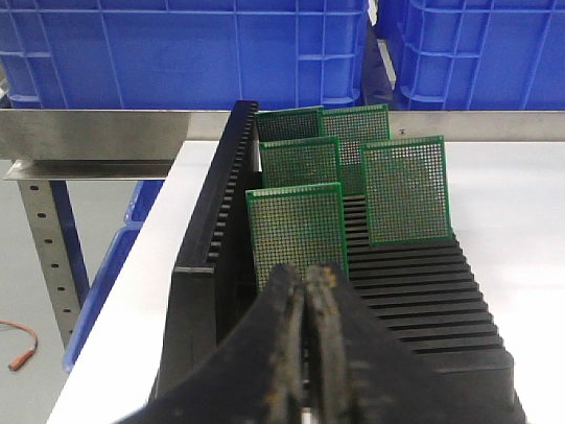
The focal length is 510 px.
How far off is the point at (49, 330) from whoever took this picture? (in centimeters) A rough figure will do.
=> ~143 cm
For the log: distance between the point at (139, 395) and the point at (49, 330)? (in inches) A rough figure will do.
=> ~50 in
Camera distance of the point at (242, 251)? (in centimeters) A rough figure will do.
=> ~34 cm
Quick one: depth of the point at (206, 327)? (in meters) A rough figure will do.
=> ~0.27 m
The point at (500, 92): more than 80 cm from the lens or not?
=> no
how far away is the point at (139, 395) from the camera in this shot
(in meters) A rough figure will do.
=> ~0.31 m
